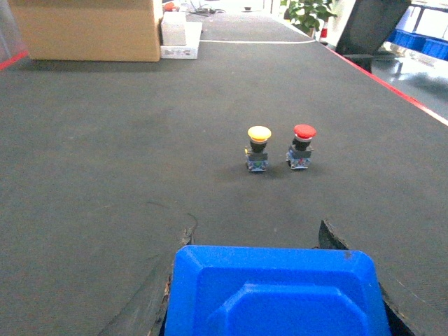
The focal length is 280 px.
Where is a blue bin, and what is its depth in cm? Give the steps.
Location: (231, 290)
Endpoints: (171, 290), (379, 290)
Size in pixels = 379 - 171 = 208 px
Real size ≈ 4.8 cm
Depth = focal length · real size / size in pixels = 280 · 4.8 / 208 = 6.5 cm
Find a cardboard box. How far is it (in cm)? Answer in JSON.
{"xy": [187, 52], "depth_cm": 108.0}
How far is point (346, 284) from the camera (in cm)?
6.9
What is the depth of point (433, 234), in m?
0.42
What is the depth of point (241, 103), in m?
0.78
